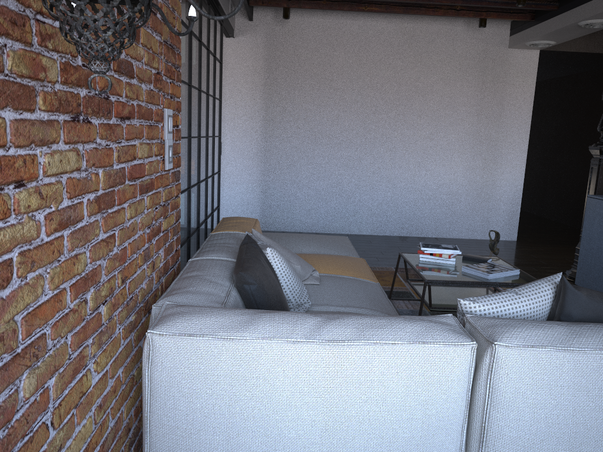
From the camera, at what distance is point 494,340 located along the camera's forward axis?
5.33 feet

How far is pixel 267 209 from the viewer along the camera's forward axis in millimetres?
6743

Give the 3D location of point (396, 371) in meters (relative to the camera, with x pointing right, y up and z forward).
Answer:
(0.29, -0.43, 1.59)

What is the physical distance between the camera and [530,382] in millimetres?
1609

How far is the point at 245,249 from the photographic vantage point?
239cm

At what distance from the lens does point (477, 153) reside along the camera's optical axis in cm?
668

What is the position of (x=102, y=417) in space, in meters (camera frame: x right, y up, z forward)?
(-0.60, -0.57, 1.58)

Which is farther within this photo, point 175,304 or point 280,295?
point 280,295

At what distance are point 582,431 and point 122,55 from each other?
6.05ft

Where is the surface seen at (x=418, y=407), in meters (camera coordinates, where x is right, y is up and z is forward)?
(0.36, -0.55, 1.60)

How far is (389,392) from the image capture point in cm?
159

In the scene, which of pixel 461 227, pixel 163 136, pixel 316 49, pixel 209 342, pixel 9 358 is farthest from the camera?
pixel 461 227

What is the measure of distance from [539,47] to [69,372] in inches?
252

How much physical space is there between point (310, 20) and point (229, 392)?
223 inches

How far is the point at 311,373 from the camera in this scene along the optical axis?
1.58 m

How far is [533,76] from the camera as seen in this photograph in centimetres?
653

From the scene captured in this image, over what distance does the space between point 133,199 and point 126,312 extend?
0.39 metres

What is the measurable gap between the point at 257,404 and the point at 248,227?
6.41 ft

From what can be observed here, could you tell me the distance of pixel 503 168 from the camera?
22.1 ft

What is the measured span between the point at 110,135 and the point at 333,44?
17.5 feet

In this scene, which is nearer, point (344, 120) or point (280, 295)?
point (280, 295)

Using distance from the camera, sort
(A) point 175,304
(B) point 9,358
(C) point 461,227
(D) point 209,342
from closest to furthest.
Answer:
(B) point 9,358 < (D) point 209,342 < (A) point 175,304 < (C) point 461,227
